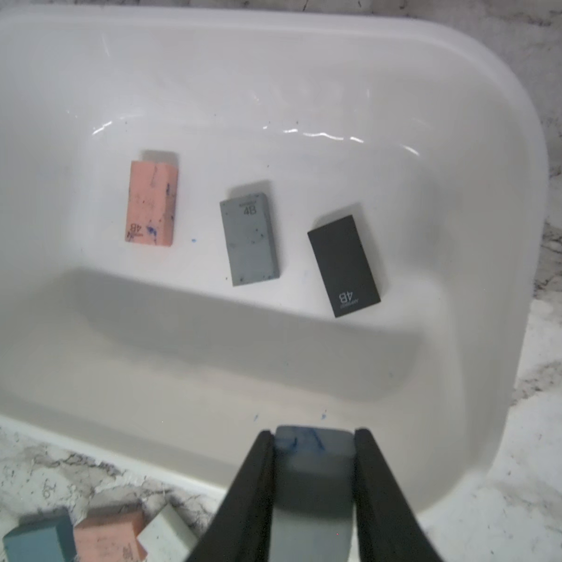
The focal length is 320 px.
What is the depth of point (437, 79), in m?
0.11
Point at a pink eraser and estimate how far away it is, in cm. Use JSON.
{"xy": [151, 203], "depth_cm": 17.7}
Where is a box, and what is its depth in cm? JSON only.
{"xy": [220, 28], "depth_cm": 11.7}
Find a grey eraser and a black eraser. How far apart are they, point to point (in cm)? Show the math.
Grey eraser: at (252, 239), depth ≈ 16.8 cm
Black eraser: at (343, 265), depth ≈ 16.0 cm
Difference across the image ≈ 4.9 cm
Depth difference = 16.8 - 16.0 = 0.8 cm
Distance = √(difference across the image² + depth difference²) = √(4.9² + 0.8²) = 5.0 cm
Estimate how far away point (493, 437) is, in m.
0.10
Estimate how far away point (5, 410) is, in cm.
13.9
